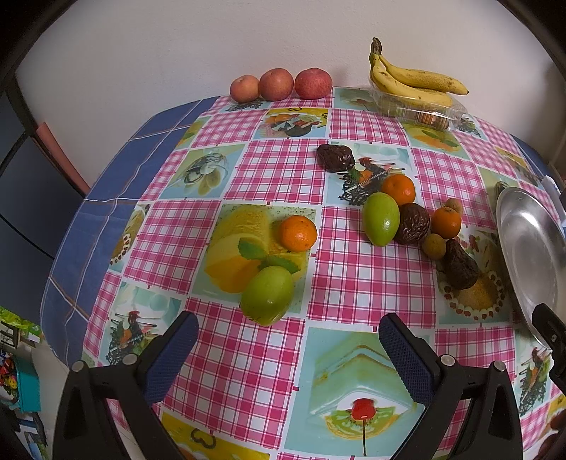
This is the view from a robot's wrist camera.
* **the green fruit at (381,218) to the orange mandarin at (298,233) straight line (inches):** 3.0
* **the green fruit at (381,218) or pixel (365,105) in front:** green fruit at (381,218)
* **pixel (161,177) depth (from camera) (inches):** 12.4
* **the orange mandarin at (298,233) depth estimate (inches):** 7.5
